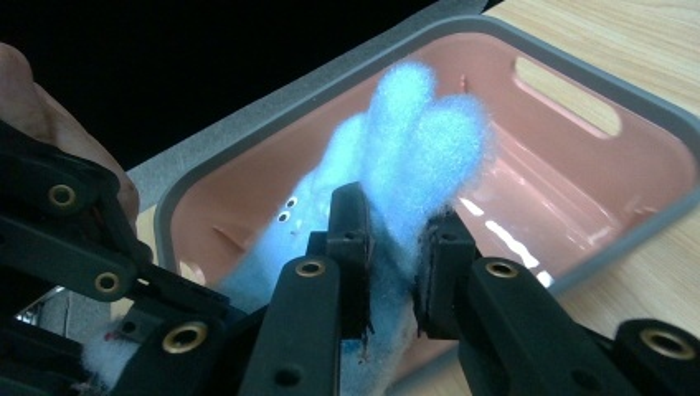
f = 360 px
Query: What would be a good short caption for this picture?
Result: Robot gripper holding a fuzzy blue item over a bin
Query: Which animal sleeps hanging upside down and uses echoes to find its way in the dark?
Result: A bat
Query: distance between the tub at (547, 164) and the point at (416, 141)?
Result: 21.4 cm
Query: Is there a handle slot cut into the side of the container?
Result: Yes, there is.
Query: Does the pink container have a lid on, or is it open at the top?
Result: Open at the top
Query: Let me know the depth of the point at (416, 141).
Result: 9.1 cm
